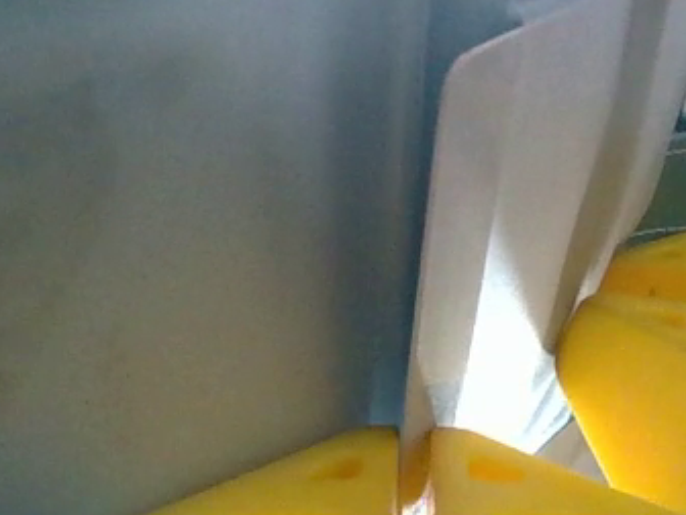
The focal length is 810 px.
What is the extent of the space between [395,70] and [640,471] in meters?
0.07

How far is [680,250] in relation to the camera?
0.13 metres

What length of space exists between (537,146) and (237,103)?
0.04 meters

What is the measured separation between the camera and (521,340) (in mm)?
112

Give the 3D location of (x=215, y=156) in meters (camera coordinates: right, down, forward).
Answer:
(-0.010, -0.008, 0.063)

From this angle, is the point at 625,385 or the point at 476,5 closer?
the point at 476,5

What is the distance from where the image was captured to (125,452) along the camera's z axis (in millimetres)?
69

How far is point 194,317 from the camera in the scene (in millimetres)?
68

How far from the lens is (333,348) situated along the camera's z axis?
0.08 meters

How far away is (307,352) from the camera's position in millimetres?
81

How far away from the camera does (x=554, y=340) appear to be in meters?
0.12

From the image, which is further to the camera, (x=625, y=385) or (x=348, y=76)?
(x=625, y=385)

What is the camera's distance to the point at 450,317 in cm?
9.2

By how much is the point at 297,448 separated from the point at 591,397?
0.174 ft

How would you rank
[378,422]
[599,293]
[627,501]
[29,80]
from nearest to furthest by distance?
[29,80]
[627,501]
[378,422]
[599,293]

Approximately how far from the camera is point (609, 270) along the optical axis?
131 mm

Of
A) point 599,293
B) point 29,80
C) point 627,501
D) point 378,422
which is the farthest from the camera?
point 599,293

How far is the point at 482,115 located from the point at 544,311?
4.6cm

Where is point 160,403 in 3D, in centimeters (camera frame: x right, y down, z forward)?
(-1.5, 1.2, 6.9)

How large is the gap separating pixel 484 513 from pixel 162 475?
28 millimetres

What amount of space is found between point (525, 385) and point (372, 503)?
2.12 inches

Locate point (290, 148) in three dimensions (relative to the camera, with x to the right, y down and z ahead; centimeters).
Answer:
(-0.4, -0.9, 6.8)
